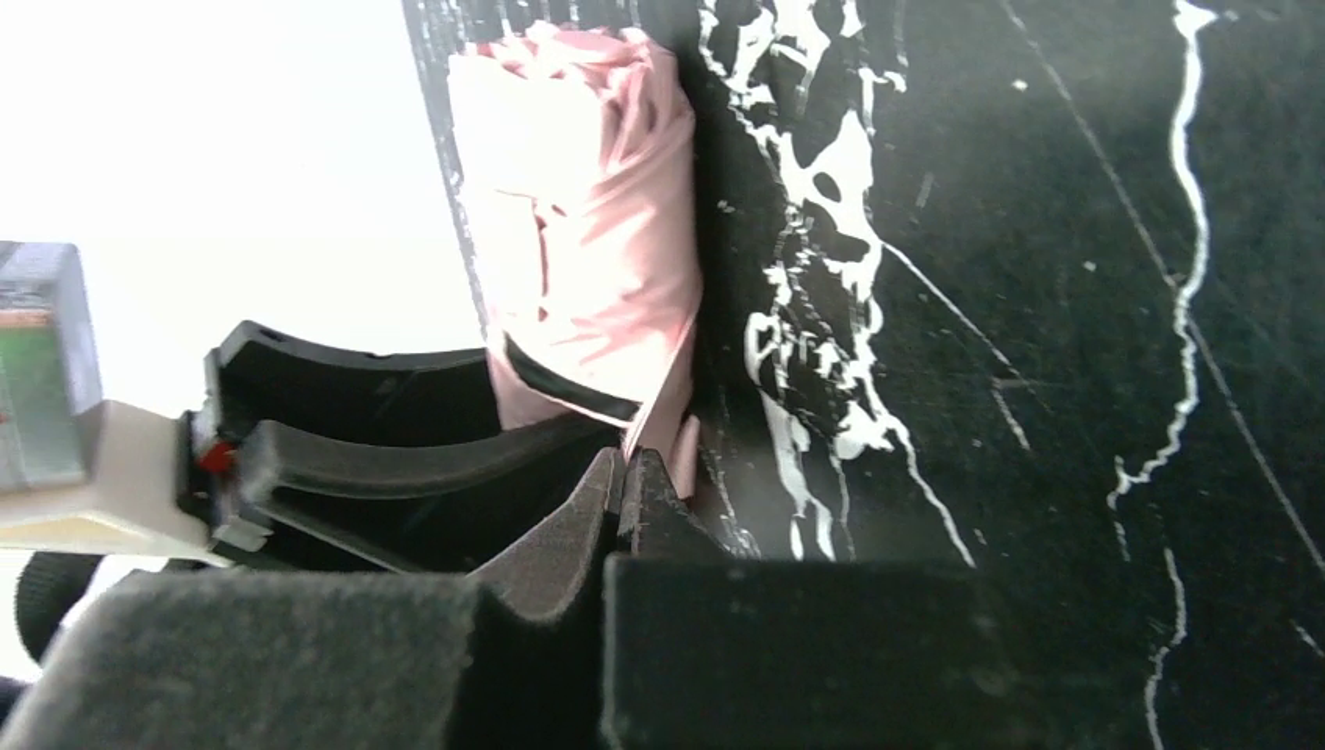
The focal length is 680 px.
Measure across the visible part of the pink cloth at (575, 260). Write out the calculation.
True size ≈ 5.8 cm
Endpoints: (481, 265), (696, 255)
Apparent size = √((696 − 481)² + (265 − 255)²) = 215 px
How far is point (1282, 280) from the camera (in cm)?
6.8
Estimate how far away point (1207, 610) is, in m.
0.083
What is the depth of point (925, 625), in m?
0.032
